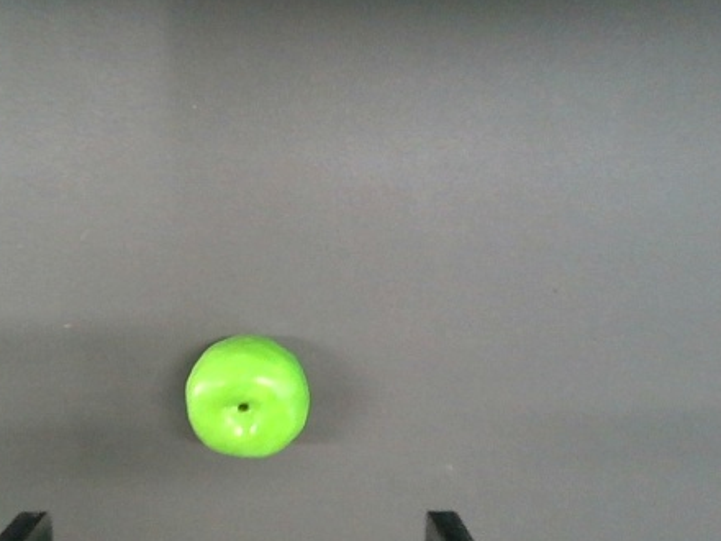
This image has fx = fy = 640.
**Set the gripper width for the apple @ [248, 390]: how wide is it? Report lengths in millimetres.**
It measures about 76 millimetres.

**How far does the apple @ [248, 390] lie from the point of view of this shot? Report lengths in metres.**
Somewhere near 0.385 metres.

